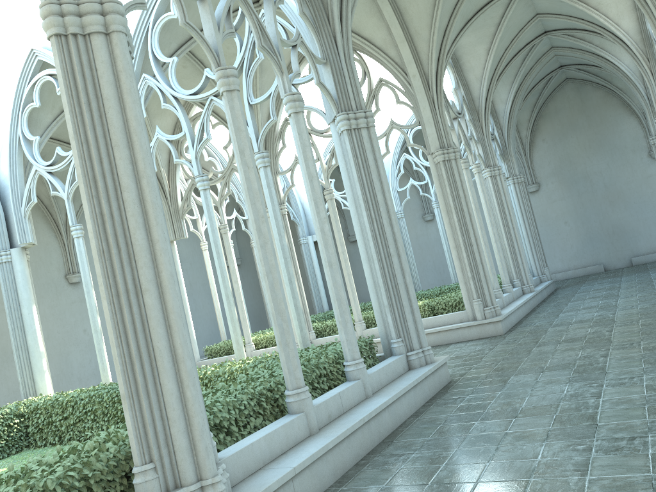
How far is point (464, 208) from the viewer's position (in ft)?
39.7

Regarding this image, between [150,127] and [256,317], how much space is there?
1289cm

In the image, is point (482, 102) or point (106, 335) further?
point (106, 335)

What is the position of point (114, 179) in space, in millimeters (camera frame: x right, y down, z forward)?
(-1502, -471, 3994)

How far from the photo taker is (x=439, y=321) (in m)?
12.5

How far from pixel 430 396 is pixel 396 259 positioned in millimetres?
1896

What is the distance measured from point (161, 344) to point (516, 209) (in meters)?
17.2

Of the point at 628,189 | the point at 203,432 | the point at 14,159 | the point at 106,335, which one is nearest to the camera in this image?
the point at 203,432

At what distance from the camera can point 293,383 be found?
5450 mm

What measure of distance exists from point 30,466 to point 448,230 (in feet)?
31.8

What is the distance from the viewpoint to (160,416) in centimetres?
385

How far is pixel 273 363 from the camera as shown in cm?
785

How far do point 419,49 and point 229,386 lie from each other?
8758mm

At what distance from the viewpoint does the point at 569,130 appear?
74.9ft

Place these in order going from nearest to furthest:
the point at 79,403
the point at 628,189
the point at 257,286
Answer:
the point at 79,403 → the point at 628,189 → the point at 257,286

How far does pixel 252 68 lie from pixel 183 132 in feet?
5.60

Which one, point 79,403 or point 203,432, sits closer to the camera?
point 203,432

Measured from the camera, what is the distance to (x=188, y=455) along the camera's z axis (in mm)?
3853

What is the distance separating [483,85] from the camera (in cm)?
1592

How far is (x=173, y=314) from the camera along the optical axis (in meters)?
3.95

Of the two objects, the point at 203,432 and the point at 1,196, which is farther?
the point at 1,196

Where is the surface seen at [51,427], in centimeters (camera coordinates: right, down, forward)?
(-495, 325, 1018)

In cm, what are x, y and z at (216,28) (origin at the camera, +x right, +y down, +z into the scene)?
(-115, -223, 583)
